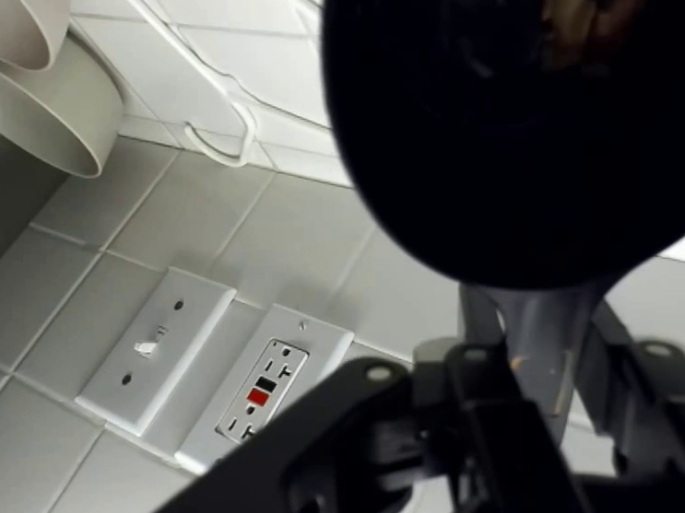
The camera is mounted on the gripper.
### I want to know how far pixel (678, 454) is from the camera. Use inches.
Estimated at 3.7 in.

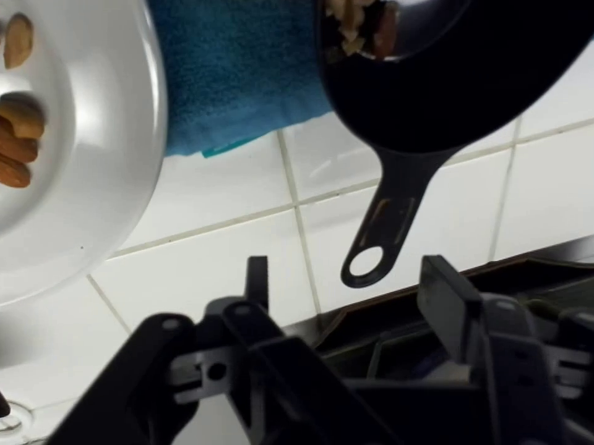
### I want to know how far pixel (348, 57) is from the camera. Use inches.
Estimated at 6.5 in.

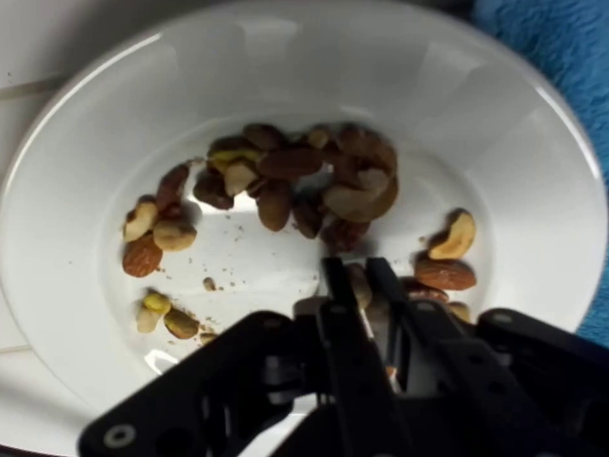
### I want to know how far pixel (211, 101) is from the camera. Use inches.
Estimated at 5.1 in.

